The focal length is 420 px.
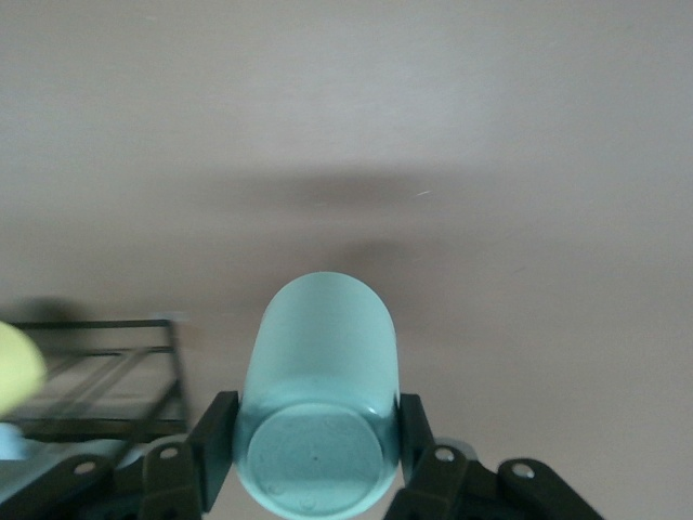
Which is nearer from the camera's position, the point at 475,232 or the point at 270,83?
the point at 270,83

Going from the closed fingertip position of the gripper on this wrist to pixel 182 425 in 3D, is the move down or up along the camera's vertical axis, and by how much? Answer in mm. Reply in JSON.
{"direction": "down", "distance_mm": 105}

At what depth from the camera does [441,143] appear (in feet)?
1.124

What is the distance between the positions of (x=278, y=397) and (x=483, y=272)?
0.282m

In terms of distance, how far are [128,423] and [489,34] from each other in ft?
1.570

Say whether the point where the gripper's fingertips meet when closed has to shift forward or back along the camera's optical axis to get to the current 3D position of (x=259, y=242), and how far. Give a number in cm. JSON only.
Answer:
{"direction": "forward", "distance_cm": 20.6}

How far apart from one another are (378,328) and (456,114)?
0.756ft

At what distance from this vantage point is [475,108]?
334mm

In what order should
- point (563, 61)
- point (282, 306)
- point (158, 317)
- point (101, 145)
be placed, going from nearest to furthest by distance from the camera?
point (282, 306) < point (563, 61) < point (101, 145) < point (158, 317)

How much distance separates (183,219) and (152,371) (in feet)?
0.512

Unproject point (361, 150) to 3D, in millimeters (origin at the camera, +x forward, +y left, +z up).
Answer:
(346, -10, 92)

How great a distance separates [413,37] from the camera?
32.1 centimetres

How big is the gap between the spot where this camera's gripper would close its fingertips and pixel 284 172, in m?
0.236

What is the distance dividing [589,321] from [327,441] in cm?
33.9

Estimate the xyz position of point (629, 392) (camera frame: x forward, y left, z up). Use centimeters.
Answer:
(40.2, -27.1, -12.7)

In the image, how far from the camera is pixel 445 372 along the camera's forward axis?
0.400 m

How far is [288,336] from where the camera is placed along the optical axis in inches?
6.22

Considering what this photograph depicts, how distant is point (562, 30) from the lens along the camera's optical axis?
0.317 metres

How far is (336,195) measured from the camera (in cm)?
35.7

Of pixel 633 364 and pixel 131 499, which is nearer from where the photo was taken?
pixel 131 499

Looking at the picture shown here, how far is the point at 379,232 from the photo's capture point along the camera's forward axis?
0.365 metres

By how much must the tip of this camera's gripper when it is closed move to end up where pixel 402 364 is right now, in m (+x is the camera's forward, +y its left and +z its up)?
(0.235, -0.061, -0.038)

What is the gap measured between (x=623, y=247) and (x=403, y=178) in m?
0.202

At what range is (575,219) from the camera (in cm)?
35.7

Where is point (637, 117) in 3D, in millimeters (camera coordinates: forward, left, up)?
(333, -231, 116)

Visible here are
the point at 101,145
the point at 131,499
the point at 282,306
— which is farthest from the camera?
the point at 101,145

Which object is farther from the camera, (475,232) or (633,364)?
(633,364)
